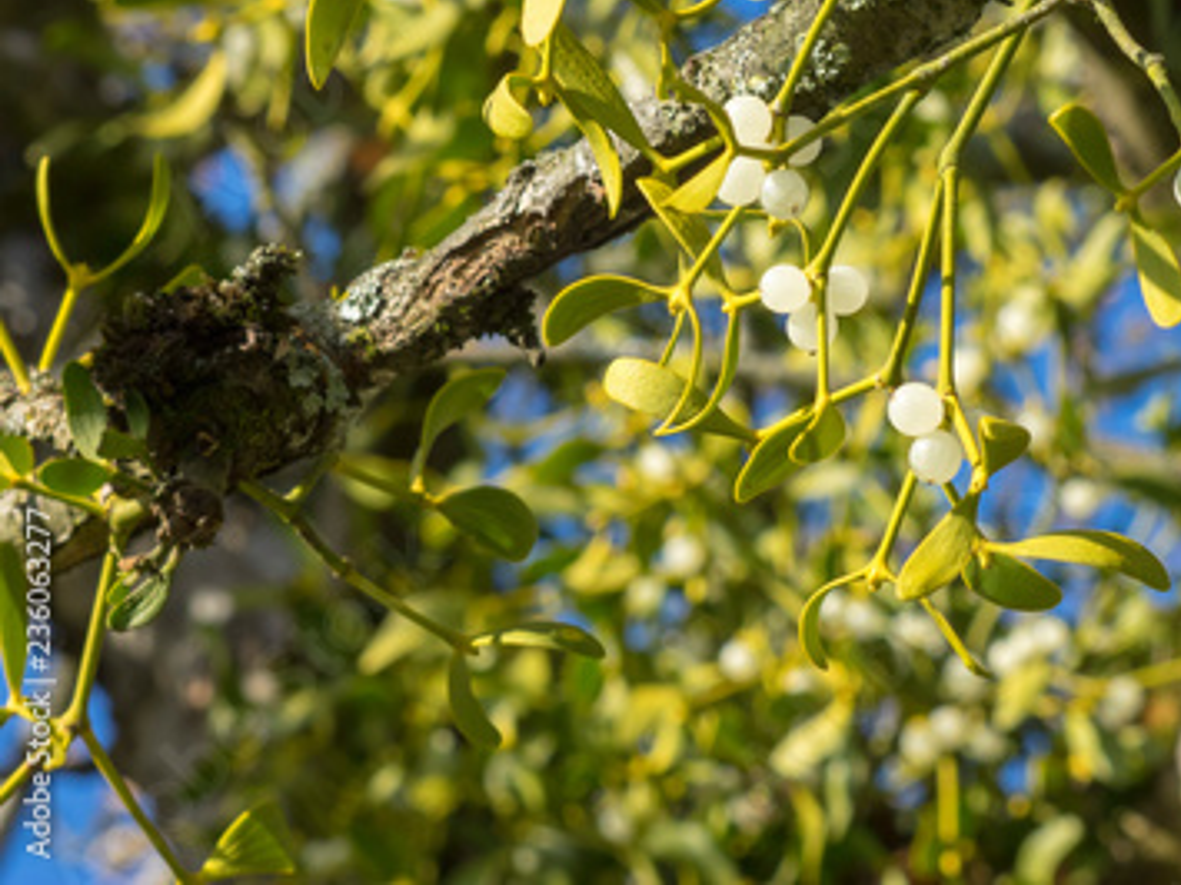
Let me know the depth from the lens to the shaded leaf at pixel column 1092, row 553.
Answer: 40.5 cm.
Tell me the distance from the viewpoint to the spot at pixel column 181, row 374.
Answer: 48.1 cm.
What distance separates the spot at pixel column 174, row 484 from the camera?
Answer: 46.8 cm.
